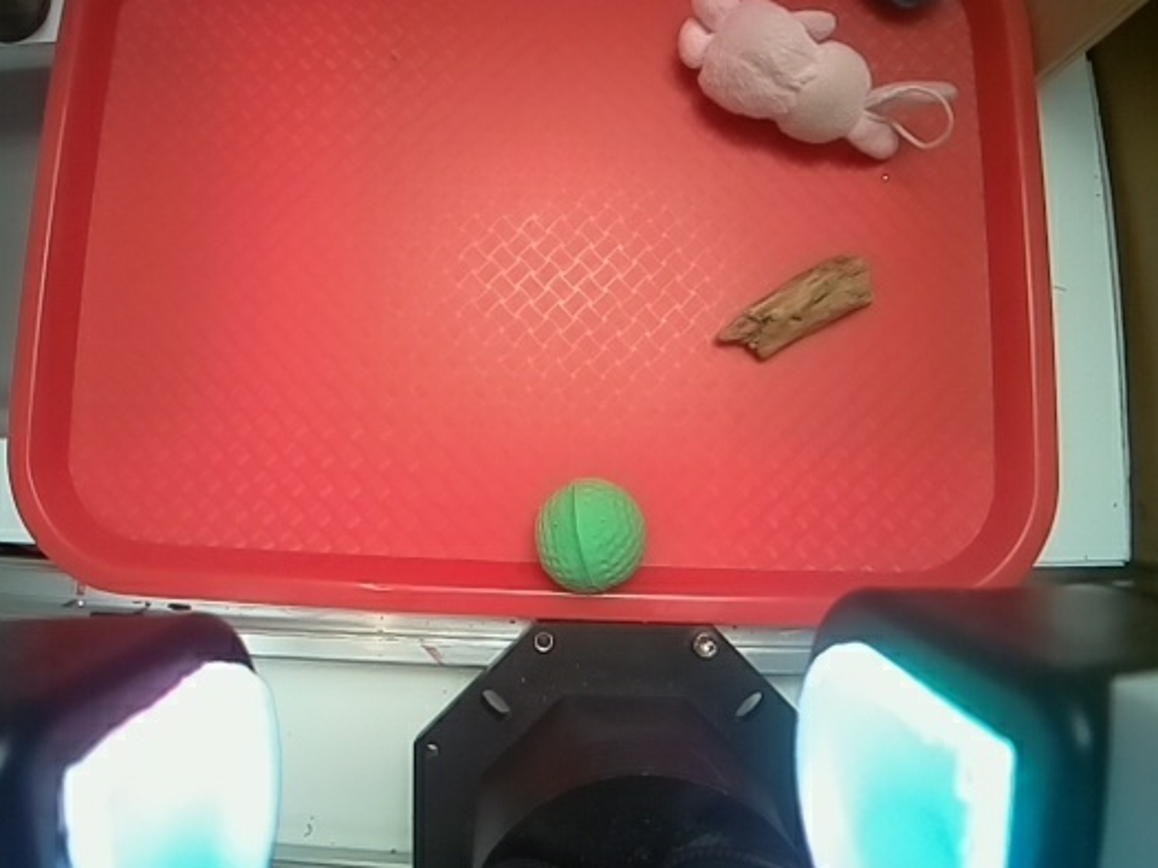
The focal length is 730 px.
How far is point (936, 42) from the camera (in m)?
0.30
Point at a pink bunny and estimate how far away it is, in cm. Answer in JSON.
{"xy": [787, 67], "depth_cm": 26.0}
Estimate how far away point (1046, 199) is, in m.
0.30
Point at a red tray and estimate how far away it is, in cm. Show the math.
Pixel: (86, 190)
Opposite edges: (32, 230), (1044, 267)
Size in pixels = √((1044 - 32)² + (267 - 230)²) = 1013 px
Actual size ≈ 41.3 cm
Distance = focal length × actual size / size in pixels = 730 × 41.3 / 1013 = 29.8 cm
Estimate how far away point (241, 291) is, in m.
0.30
